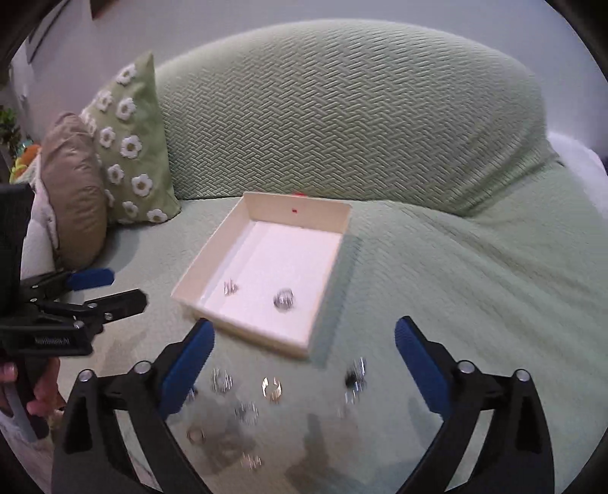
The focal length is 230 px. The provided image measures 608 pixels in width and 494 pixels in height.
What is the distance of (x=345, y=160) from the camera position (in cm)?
36.5

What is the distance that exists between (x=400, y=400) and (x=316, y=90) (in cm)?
43.1

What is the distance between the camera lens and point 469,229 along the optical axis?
28.3 centimetres

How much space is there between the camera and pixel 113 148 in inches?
12.23

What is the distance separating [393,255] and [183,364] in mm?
287

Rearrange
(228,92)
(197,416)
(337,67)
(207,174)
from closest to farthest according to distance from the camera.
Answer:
(197,416), (337,67), (228,92), (207,174)

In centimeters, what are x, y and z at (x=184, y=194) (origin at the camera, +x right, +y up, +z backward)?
(-26.9, 13.3, -47.7)

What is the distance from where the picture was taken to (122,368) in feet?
0.746

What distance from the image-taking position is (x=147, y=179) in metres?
0.377

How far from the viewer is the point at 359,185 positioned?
0.385 meters

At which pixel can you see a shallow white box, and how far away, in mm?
(198, 272), 285 mm

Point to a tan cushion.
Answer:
[72, 190]

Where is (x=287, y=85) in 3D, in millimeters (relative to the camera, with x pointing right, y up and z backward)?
(-24, 273, -313)

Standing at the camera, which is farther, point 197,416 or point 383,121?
point 383,121

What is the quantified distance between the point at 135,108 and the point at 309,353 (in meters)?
0.501

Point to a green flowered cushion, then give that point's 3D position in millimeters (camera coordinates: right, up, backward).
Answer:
[131,148], at (-328, 199, -328)

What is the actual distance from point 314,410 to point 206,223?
35.4 cm

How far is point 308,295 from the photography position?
0.282m

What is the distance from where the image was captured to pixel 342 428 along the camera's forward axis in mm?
176

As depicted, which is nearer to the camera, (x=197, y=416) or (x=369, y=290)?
(x=197, y=416)
